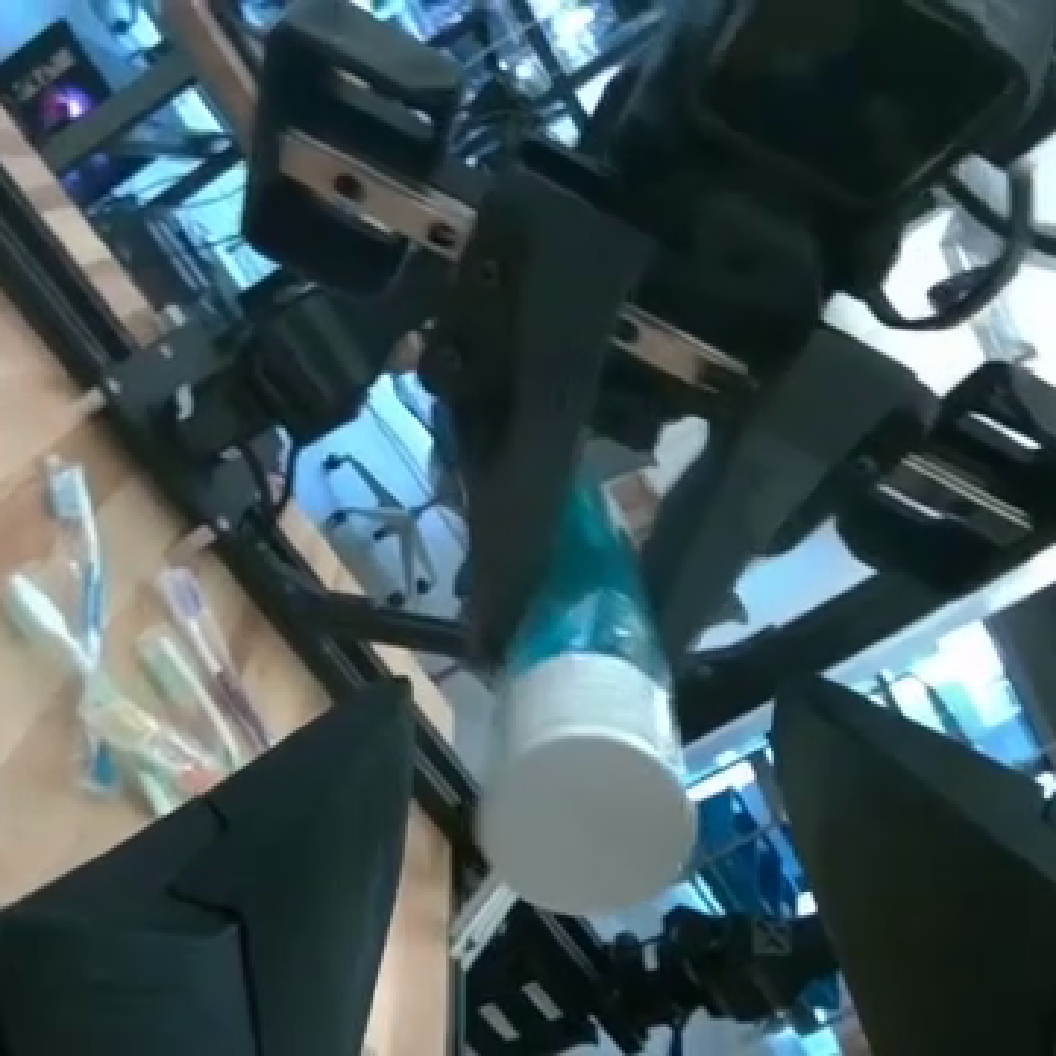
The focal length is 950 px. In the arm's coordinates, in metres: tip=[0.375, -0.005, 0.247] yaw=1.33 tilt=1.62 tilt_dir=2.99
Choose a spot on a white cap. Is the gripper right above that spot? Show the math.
White cap: at (588, 816)
Going straight down, the gripper lands at: (607, 703)
Error right in the picture ~ 0.003 m
Error up in the picture ~ -0.014 m
Picture right, in the arm's axes = (cos(yaw), sin(yaw)) = (cos(1.33), sin(1.33)) = (0.238, 0.971)
Picture up, in the arm's axes = (-sin(yaw), cos(yaw)) = (-0.971, 0.238)
Move = error right * picture right + error up * picture up = 0.003 * (0.238, 0.971) + (-0.014) * (-0.971, 0.238) = (0.014, 0.000) m
Goal = tip + move = (0.375, -0.005) + (0.014, 0.000) = (0.389, -0.005) m
Length of the move = sqrt(0.014**2 + 0.000**2) = 0.014 m
Lined up (within 0.02 m)? 0.014 < 0.02, so yes
